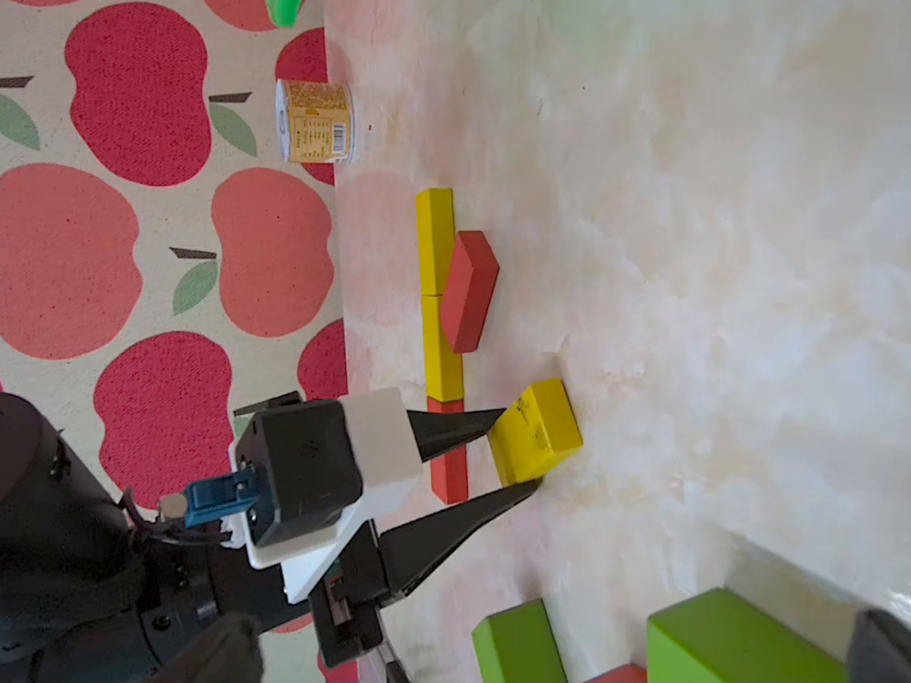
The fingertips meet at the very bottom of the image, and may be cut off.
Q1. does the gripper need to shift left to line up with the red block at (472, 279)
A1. yes

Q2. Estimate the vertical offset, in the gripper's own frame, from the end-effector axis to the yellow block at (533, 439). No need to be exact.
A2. 3 inches down

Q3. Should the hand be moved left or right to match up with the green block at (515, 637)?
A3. left

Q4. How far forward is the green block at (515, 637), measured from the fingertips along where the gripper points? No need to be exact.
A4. about 5 inches

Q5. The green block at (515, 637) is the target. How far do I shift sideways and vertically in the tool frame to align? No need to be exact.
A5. 1 inch left and 7 inches down

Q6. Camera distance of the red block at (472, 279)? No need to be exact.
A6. about 12 inches

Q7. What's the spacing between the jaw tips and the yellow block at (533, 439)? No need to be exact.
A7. about 7 inches

